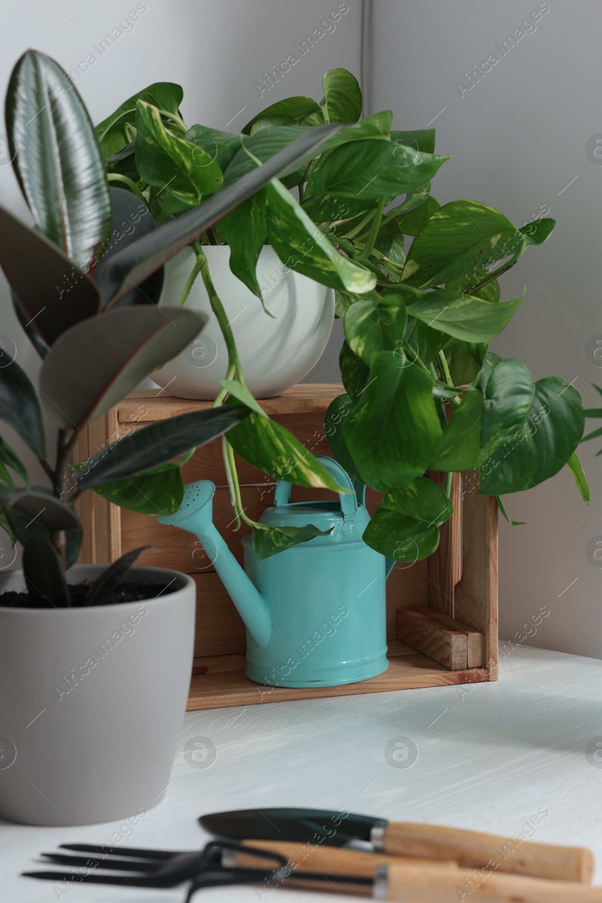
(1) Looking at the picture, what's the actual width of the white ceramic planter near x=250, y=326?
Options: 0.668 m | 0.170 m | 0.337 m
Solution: 0.170 m
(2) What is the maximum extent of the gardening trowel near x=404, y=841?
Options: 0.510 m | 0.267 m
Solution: 0.267 m
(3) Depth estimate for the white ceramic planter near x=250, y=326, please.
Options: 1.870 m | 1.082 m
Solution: 1.082 m
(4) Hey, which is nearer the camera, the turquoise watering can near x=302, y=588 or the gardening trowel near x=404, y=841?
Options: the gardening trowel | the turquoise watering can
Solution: the gardening trowel
